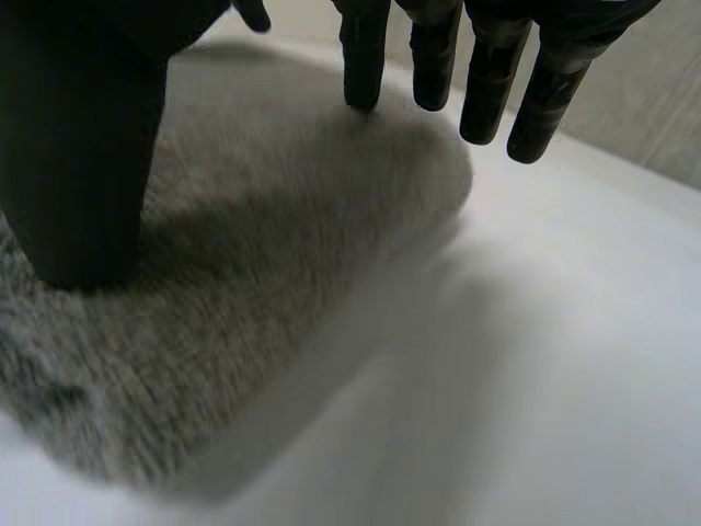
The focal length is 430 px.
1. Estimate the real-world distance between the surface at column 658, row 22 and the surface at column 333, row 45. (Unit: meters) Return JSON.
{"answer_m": 0.515}
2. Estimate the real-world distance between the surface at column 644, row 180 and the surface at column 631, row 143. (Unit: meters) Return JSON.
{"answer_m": 0.066}
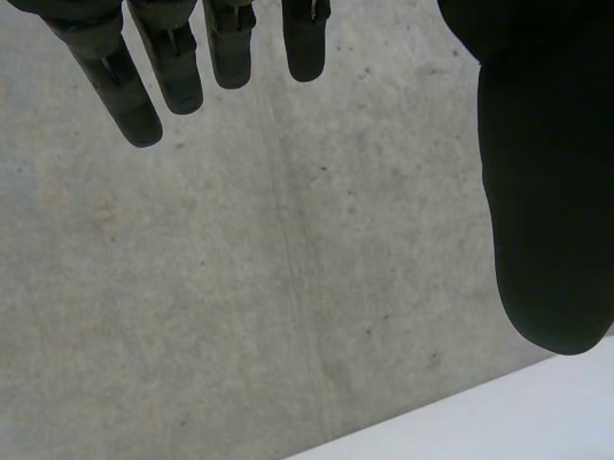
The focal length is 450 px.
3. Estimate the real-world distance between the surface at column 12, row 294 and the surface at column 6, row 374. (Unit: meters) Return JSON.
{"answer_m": 0.102}
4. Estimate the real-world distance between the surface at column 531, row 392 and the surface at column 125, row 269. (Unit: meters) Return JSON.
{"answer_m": 0.670}
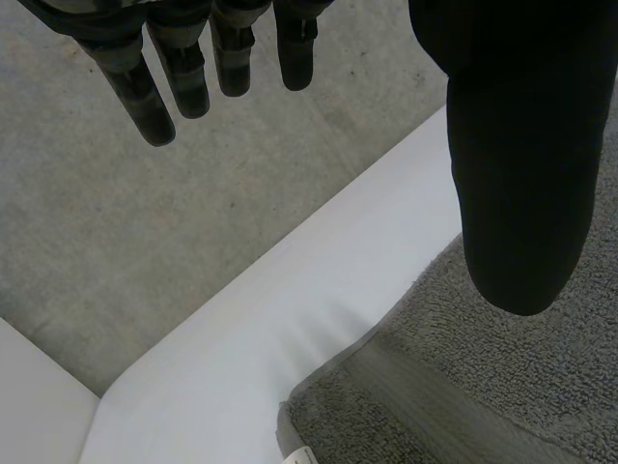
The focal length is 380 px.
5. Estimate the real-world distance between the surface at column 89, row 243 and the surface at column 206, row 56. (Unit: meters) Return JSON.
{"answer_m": 0.335}
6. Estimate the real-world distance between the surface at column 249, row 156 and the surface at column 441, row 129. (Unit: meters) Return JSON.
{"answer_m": 0.330}
